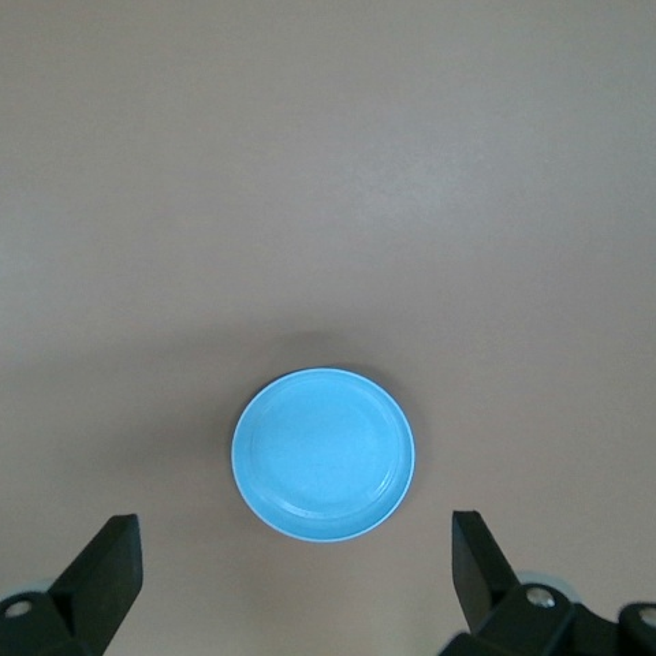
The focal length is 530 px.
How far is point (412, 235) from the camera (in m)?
0.557
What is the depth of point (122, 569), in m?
0.136
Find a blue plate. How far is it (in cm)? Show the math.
Location: (324, 455)
Edge pixels: (231, 455), (414, 455)
Size in the image = 414 - 231 = 183 px
Physical size ~ 19.7 cm
Depth = focal length * physical size / size in the image = 530 * 19.7 / 183 = 57.1 cm
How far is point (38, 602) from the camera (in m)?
0.106
